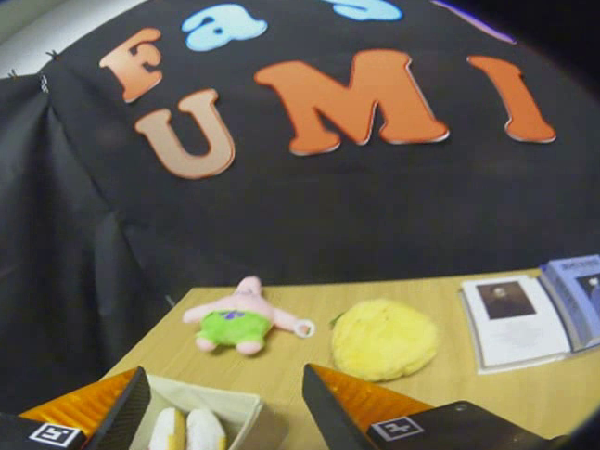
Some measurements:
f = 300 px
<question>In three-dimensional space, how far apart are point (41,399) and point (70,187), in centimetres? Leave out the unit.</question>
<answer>89.2</answer>
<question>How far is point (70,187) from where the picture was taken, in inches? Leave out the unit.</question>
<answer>31.8</answer>
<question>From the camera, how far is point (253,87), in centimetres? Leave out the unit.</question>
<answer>60.4</answer>
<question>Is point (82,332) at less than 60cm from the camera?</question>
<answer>No</answer>
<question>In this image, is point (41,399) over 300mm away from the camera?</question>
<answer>Yes</answer>
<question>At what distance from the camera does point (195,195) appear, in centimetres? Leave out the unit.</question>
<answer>81.8</answer>
